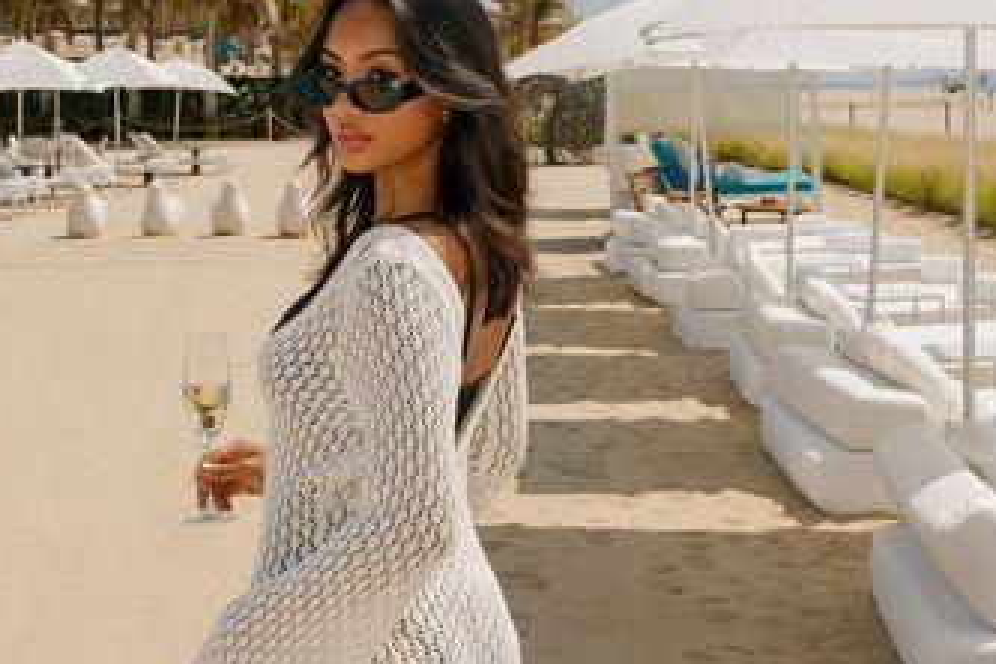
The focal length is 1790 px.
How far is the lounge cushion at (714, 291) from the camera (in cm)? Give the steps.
Endpoints: (680, 295), (741, 295)
Real size ≈ 39.7 cm
Apparent size = 741 − 680 = 61 px
Depth = focal length × real size ÷ apparent size = 1790 × 39.7 ÷ 61 = 1165.0 cm
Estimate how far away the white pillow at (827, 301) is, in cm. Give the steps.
Endpoints: (801, 282), (861, 326)
Real size ≈ 36.5 cm
Apparent size = √((861 − 801)² + (326 − 282)²) = 74 px
Depth = focal length × real size ÷ apparent size = 1790 × 36.5 ÷ 74 = 882.9 cm
